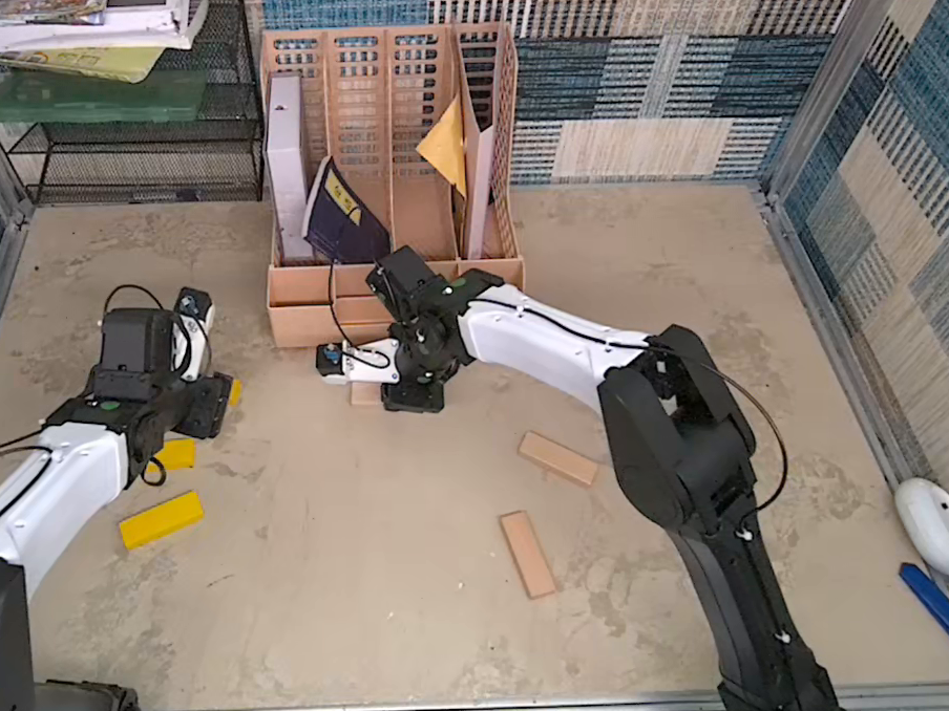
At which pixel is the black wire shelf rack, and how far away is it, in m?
(171, 127), 1.181 m
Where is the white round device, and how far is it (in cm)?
(931, 517), 85.6 cm
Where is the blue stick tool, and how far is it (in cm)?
(944, 617), 83.6 cm
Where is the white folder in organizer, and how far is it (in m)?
(287, 135), 1.002 m
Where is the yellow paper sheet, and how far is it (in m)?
(445, 144), 0.923 m
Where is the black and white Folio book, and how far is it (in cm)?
(152, 4), 81.7 cm
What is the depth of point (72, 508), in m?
0.555
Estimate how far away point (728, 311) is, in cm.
108.7
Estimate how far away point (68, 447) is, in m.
0.592
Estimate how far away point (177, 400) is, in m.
0.781
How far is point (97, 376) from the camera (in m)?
0.702
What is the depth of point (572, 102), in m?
1.163
